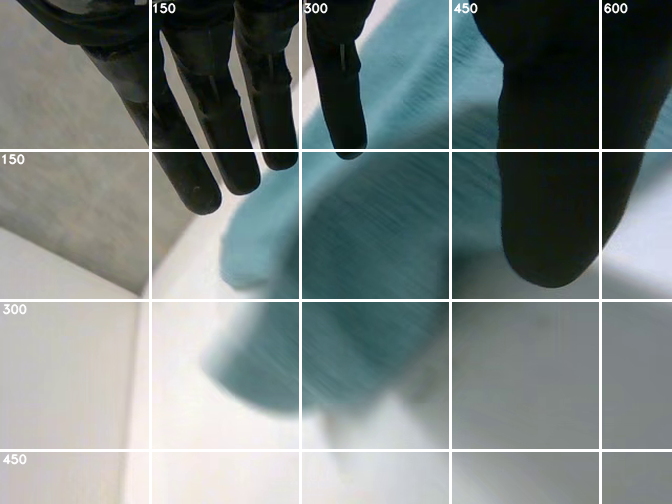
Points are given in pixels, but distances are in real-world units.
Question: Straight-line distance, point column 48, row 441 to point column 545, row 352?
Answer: 39.7 cm

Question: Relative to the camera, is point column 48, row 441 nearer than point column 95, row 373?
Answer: yes

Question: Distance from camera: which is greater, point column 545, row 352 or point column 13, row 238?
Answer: point column 13, row 238

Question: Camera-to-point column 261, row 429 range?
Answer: 23.6 cm

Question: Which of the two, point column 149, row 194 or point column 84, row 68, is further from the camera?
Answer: point column 149, row 194

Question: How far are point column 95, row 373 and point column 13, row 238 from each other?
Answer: 26.6 cm

